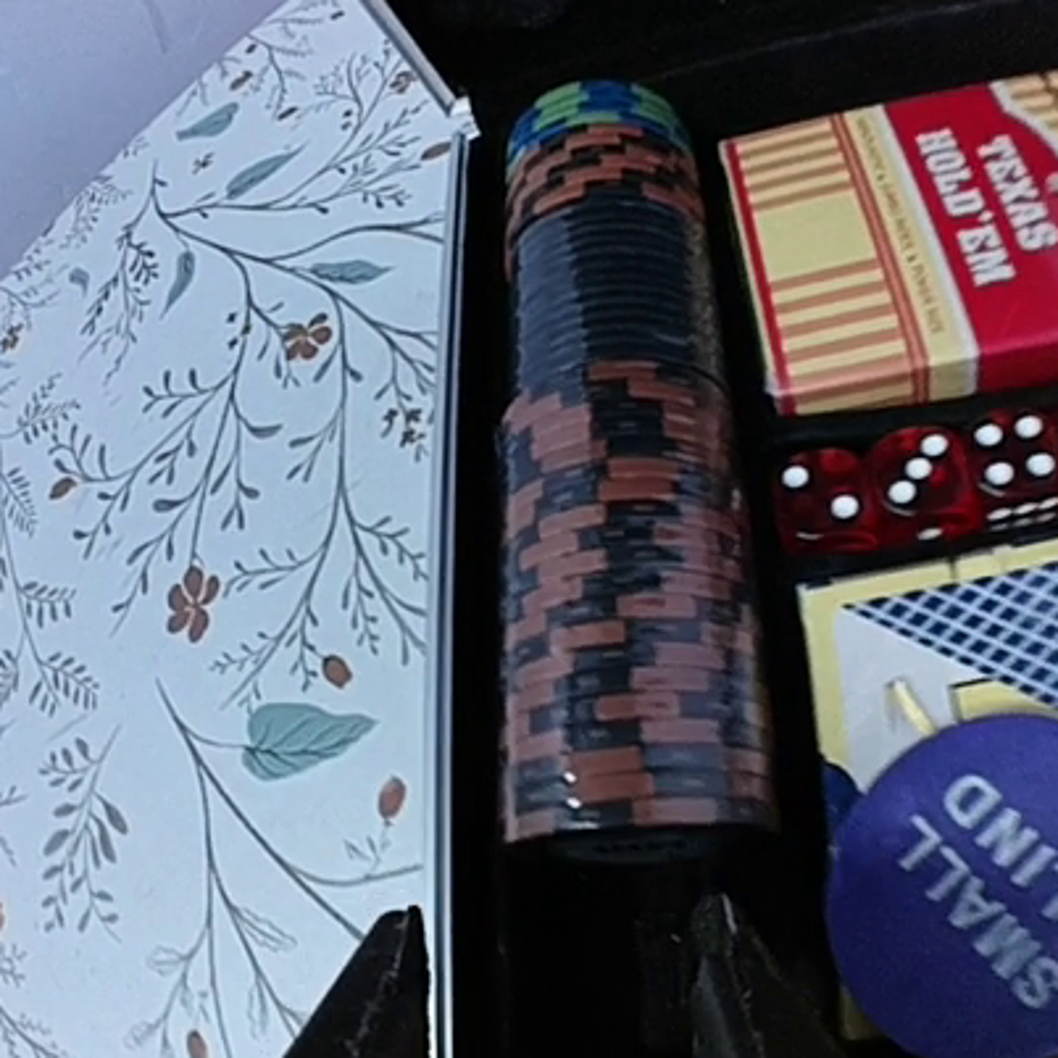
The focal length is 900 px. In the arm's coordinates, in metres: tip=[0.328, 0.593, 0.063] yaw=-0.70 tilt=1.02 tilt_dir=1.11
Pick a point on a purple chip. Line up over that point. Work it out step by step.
Purple chip: at (1004, 867)
Spot straight below the gripper: (623, 948)
Offset right in the image ≈ 0.052 m
Offset up in the image ≈ 0.003 m
Image right, in the arm's axes = (cos(yaw), sin(yaw)) = (cos(-0.70), sin(-0.70)) = (0.765, -0.644)
Image up, in the arm's axes = (-sin(yaw), cos(yaw)) = (0.644, 0.765)
Move = offset right × image right + offset up × image up = 0.052 × (0.765, -0.644) + 0.003 × (0.644, 0.765) = (0.042, -0.031) m
New position = tip + move = (0.328, 0.593) + (0.042, -0.031) = (0.370, 0.562) m
Length of the move = √(0.042² + (-0.031)²) = 0.052 m
Lined up already (within 0.02 m)? 0.052 ≥ 0.02, so no
